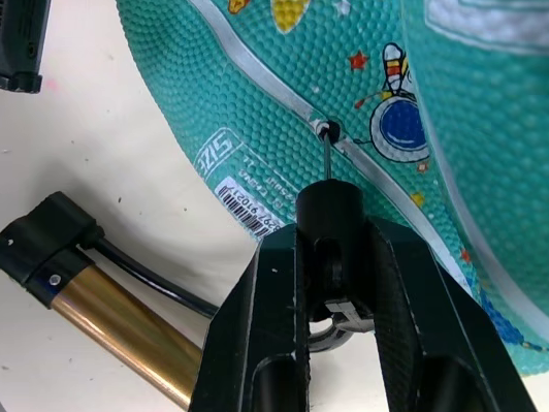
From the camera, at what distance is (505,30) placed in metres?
0.06

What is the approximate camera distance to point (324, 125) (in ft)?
0.36

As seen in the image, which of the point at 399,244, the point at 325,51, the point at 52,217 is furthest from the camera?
the point at 52,217

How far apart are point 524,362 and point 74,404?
253 millimetres

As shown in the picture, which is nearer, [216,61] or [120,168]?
[216,61]

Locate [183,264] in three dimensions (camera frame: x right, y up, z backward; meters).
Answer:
(-0.050, -0.032, -0.222)

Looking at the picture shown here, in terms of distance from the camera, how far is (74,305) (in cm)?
20.3

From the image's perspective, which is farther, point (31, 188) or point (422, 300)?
point (31, 188)

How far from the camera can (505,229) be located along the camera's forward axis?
0.07 m

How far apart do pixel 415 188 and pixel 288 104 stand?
0.04m

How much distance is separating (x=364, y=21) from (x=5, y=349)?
26.8 cm

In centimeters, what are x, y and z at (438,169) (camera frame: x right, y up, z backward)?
(3.3, 0.7, -7.9)

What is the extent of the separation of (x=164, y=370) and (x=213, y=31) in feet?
0.54

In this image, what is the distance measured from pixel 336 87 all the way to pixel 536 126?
56mm

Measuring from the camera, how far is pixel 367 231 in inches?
3.69

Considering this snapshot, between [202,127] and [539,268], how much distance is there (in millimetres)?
93

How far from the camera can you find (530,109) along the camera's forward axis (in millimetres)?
59

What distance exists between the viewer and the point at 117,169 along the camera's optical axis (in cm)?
21.7

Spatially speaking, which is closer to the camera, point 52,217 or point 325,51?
point 325,51

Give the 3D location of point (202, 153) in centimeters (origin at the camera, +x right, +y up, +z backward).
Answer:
(-2.2, 1.6, -12.4)

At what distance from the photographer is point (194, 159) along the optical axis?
12.9 centimetres

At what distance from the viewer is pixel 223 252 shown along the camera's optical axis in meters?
0.22

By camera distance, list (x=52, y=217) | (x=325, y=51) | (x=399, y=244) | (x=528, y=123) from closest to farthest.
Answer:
1. (x=528, y=123)
2. (x=399, y=244)
3. (x=325, y=51)
4. (x=52, y=217)
